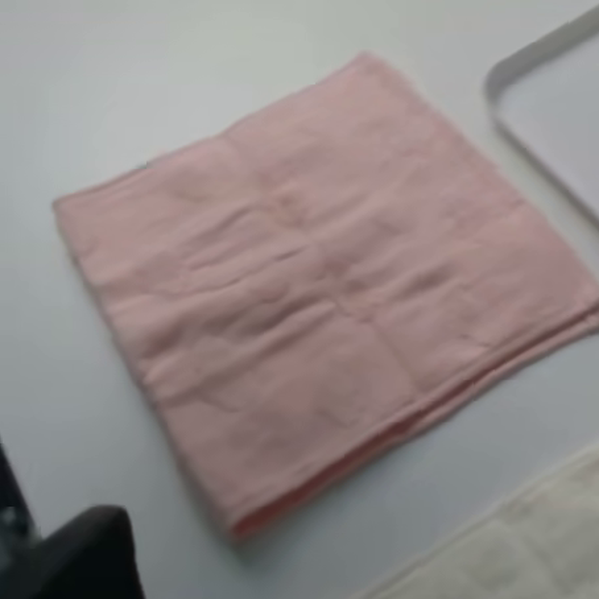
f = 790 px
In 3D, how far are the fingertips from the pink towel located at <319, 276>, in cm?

34.7

